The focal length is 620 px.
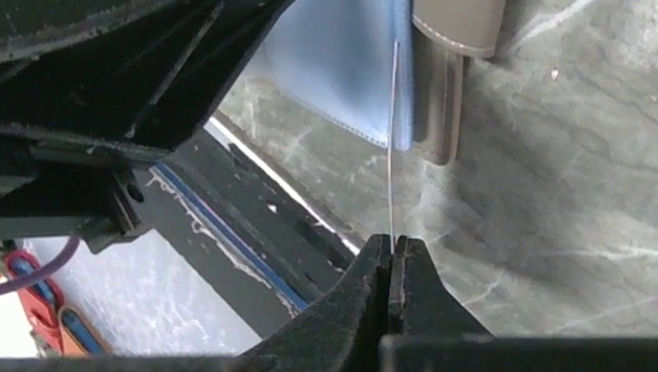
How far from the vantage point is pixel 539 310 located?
0.19 metres

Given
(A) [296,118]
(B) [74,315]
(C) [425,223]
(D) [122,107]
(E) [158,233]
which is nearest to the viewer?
(D) [122,107]

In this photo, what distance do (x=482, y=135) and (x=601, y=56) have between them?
4.6cm

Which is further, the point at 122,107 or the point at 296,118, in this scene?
the point at 296,118

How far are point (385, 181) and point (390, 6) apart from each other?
0.07 meters

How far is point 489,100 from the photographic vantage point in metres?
0.17

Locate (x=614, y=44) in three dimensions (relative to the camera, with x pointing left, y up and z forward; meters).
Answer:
(-0.066, 0.033, 0.134)

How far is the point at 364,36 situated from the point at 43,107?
0.09 m

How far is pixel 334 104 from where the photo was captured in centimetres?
20.8

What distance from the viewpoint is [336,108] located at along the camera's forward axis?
0.21m

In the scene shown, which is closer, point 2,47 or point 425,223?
point 2,47

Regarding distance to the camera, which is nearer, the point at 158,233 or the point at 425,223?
the point at 425,223

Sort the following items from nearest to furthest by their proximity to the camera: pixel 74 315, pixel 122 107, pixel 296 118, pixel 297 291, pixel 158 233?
pixel 122 107 → pixel 296 118 → pixel 297 291 → pixel 158 233 → pixel 74 315

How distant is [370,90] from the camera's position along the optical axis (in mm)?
190

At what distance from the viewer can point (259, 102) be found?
0.25 m

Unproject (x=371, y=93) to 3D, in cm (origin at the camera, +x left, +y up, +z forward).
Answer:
(-1.4, 2.9, 19.1)

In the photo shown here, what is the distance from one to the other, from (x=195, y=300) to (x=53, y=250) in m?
0.26

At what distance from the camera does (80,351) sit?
62.1 centimetres

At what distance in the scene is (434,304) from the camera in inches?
3.76

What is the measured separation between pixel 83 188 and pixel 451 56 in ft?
0.34

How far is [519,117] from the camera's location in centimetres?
16.2

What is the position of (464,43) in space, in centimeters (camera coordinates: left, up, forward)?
(-3.5, 3.7, 15.4)

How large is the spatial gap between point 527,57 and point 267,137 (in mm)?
131
